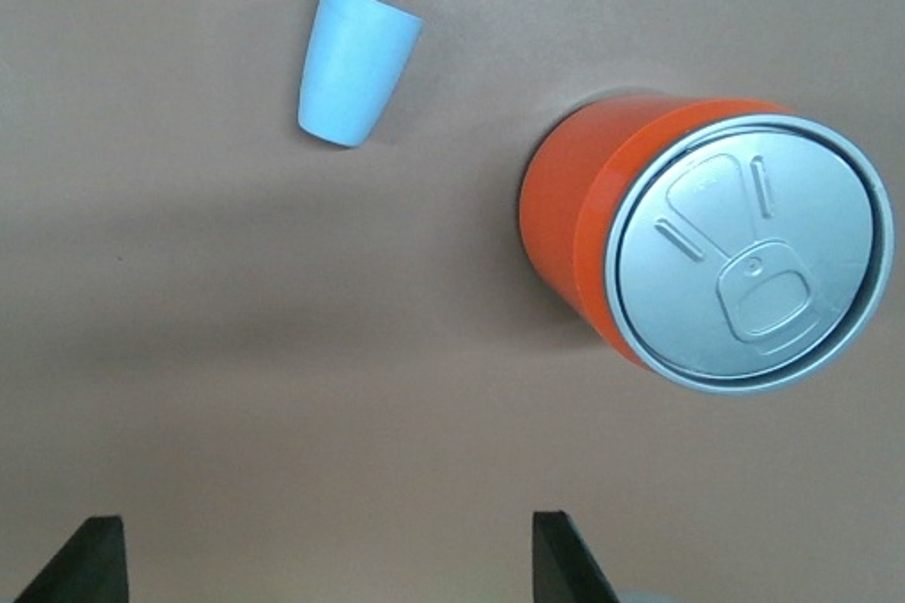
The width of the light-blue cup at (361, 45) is 2.7 inches.
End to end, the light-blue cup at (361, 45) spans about 4.3 inches.
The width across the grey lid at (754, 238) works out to 6.3 inches.
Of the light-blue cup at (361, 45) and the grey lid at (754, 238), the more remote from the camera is the light-blue cup.
